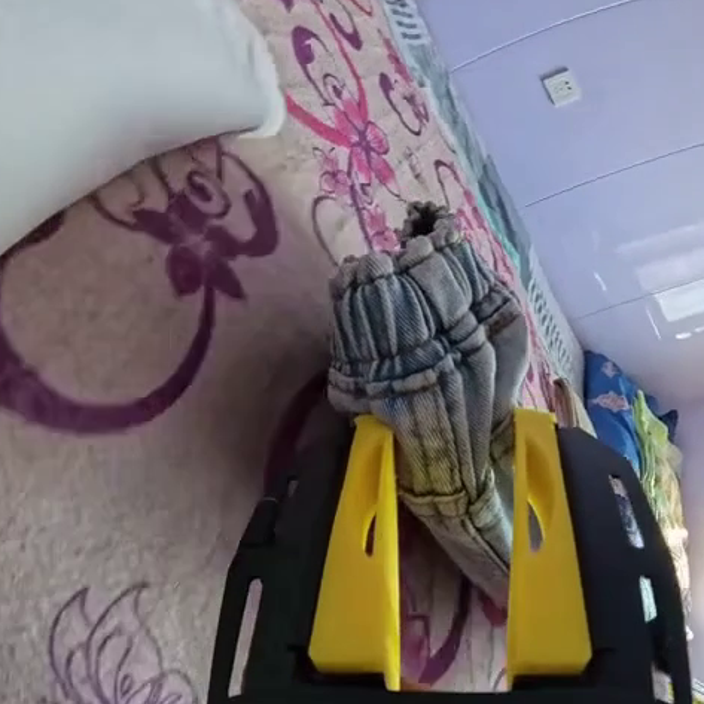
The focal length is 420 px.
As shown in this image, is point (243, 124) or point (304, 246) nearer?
point (243, 124)

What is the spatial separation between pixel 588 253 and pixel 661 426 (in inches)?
37.85

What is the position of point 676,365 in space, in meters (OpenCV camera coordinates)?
(1.767, 0.025, 1.840)

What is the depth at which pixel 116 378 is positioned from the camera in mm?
186

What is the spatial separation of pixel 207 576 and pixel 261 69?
0.326m

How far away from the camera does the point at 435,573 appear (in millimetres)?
352

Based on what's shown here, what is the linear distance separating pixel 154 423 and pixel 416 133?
765 millimetres

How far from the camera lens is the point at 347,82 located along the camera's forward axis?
0.555 m

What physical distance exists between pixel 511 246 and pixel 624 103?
85.0 centimetres

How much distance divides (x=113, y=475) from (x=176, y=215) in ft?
0.522

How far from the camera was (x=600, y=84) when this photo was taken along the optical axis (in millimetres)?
1257

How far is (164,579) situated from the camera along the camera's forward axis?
0.554ft

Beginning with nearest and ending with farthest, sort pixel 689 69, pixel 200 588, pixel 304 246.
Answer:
pixel 200 588, pixel 304 246, pixel 689 69

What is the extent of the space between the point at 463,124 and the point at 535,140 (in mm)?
422

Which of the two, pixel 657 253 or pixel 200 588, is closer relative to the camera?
pixel 200 588

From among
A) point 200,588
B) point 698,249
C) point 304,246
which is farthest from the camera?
point 698,249

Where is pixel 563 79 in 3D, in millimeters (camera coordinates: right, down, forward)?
(734, -1089, 1302)

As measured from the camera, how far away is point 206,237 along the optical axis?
26.6 centimetres

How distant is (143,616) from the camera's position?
15.3cm

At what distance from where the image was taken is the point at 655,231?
4.938 feet

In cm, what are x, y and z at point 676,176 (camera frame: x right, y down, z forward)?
(129.7, -80.5, 133.2)

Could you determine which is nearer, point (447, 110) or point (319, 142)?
point (319, 142)

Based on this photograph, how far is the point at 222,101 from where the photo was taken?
9.46 inches
